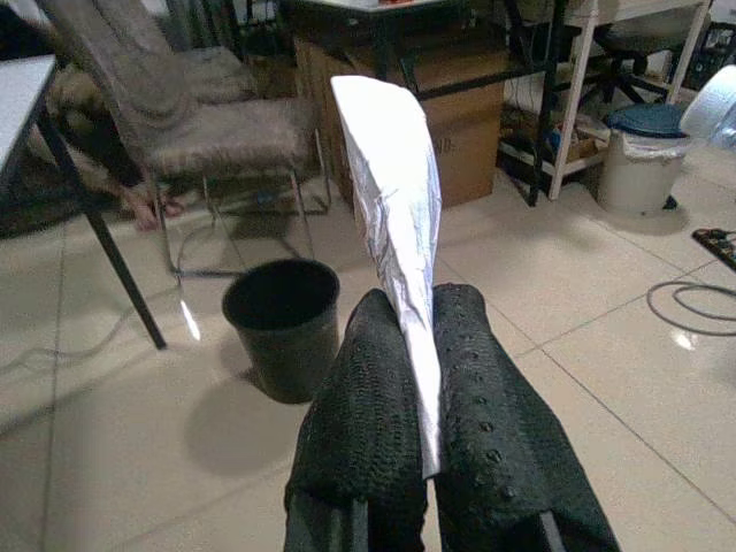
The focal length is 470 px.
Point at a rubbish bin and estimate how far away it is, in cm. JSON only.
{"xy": [303, 293], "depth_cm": 105.0}
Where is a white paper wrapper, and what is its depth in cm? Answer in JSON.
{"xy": [384, 121], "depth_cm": 10.3}
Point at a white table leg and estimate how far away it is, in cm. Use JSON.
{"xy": [581, 63], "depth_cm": 131.0}
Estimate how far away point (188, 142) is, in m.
1.16
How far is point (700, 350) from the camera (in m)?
1.06
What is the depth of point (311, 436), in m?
0.06
